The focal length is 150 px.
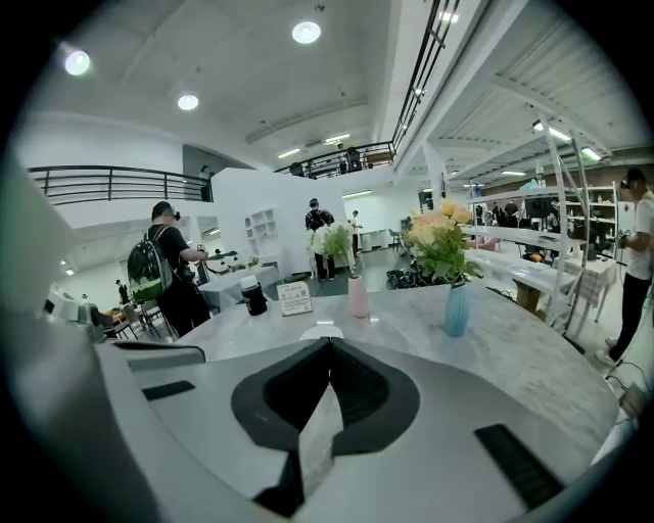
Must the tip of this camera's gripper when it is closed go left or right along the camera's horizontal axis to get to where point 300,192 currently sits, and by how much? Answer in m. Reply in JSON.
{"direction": "left", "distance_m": 0.720}

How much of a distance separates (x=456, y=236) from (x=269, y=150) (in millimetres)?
7424

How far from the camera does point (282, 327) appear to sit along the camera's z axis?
48.0cm

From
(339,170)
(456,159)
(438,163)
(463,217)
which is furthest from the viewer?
(339,170)

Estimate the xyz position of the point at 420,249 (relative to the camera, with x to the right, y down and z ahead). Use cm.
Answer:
(19.3, -3.1, 30.6)

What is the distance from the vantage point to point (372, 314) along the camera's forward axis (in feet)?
1.52

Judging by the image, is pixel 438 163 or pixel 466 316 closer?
pixel 466 316

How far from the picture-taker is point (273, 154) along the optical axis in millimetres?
5404

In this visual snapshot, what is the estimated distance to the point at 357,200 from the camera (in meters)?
5.17

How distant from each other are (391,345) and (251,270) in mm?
1541

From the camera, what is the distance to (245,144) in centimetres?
491.4

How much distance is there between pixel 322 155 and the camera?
15.152ft

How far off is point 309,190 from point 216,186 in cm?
300.9

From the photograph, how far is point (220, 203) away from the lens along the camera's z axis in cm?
378.8

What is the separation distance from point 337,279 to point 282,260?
1.50 metres

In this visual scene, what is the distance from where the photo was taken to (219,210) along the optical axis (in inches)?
150.72

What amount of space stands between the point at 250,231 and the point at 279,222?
2.831 feet

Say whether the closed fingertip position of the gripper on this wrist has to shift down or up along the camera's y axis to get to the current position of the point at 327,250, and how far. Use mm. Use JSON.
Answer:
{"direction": "up", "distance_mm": 90}

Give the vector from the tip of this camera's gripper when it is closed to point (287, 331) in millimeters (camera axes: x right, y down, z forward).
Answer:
(-129, 158, 345)

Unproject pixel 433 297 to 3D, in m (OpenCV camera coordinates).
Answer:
(0.349, 0.114, 0.463)

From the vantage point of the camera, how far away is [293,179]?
346.3cm

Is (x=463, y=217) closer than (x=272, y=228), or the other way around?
(x=463, y=217)

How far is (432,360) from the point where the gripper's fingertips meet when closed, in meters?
0.28

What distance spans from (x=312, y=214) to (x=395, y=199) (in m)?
3.55

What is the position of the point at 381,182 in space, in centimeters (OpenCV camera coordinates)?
(161.4, -261.7, 445.3)

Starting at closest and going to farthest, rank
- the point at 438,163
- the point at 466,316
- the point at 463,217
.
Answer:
1. the point at 463,217
2. the point at 466,316
3. the point at 438,163

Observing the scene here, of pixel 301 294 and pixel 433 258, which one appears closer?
pixel 433 258
